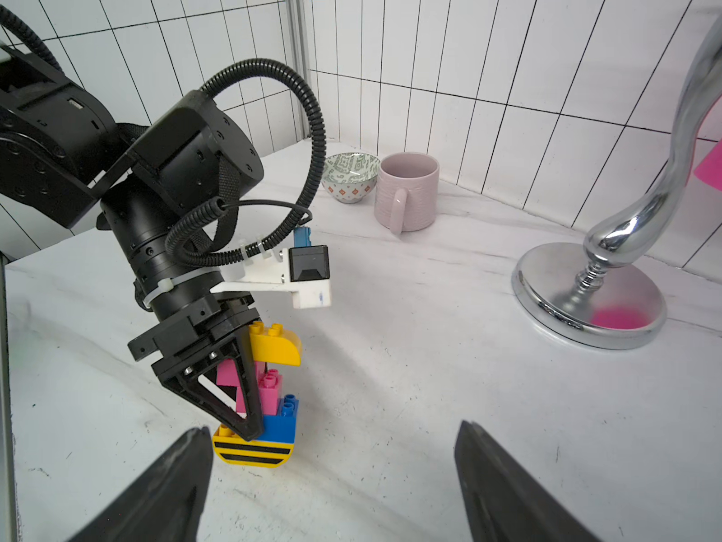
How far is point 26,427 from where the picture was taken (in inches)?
10.87

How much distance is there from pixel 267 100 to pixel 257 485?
2.524 ft

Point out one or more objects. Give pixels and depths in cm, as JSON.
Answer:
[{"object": "pink cubes", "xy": [269, 382], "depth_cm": 23.5}, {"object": "blue cube", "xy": [280, 423], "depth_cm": 23.8}]

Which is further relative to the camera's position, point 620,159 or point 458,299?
point 620,159

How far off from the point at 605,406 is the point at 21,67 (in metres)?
0.542

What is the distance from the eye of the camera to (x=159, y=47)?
21.30 inches

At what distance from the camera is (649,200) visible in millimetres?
314

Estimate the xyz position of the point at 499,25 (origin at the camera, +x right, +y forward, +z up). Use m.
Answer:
(0.199, 0.464, 0.333)

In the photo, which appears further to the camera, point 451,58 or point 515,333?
point 451,58

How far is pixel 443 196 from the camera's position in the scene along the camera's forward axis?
0.580 m

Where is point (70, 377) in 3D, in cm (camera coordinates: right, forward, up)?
(-33.3, 31.5, -11.4)

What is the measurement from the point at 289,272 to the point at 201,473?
0.156 meters

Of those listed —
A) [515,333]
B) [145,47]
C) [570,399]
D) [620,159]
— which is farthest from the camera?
[145,47]

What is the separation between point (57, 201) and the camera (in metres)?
0.181

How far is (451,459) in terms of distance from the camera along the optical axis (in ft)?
0.898

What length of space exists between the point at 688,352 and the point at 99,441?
0.605 m

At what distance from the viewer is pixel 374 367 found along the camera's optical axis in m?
0.335

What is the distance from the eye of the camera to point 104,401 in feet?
0.976
